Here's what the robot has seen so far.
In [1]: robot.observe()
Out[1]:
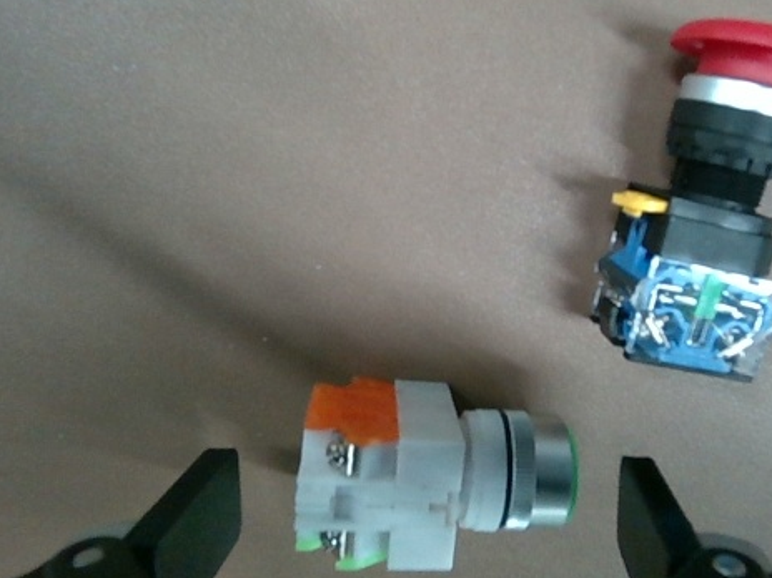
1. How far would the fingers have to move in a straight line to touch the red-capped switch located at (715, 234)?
94 mm
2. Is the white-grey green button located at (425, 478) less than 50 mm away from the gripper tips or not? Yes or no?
yes
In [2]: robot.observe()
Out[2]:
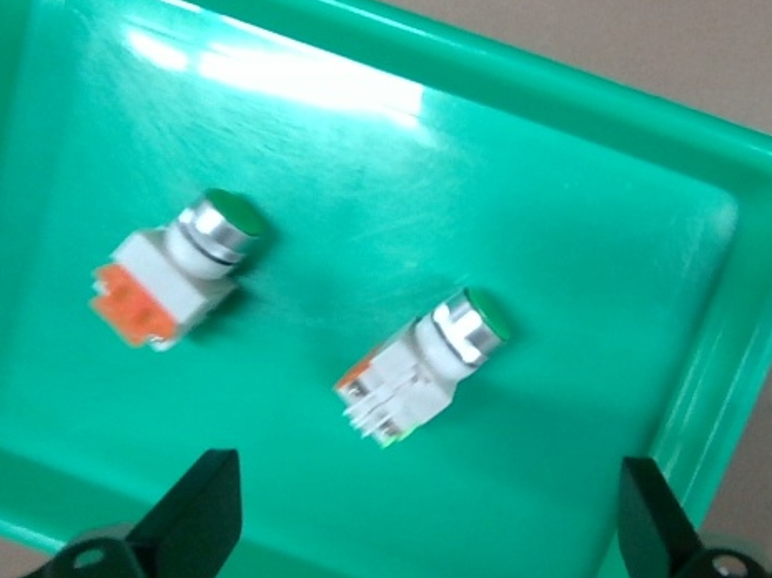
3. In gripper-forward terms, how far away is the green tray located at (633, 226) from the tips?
98 mm
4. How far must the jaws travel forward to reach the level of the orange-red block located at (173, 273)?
79 mm
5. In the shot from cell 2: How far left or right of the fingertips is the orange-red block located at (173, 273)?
100 mm to the left
